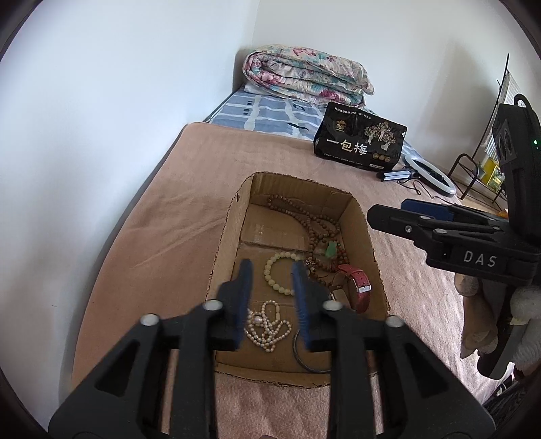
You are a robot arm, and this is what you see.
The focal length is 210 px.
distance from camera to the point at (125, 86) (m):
0.21
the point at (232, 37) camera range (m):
0.68
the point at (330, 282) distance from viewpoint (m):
0.26
